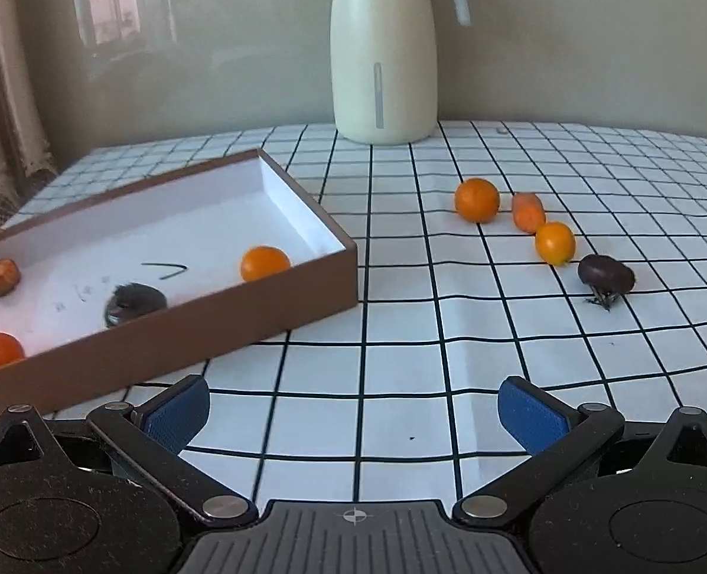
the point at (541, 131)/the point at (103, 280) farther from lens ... the point at (541, 131)
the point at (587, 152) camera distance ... 48.3 centimeters
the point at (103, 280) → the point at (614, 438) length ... 35.7 centimeters
